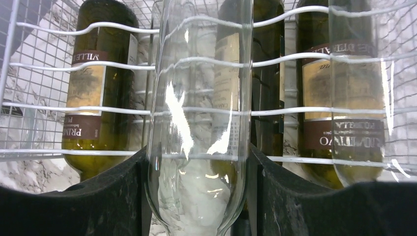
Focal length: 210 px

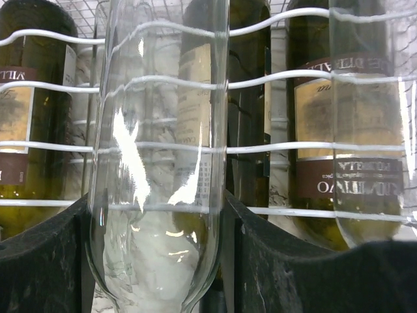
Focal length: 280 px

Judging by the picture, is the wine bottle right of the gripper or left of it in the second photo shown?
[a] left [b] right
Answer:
[b] right
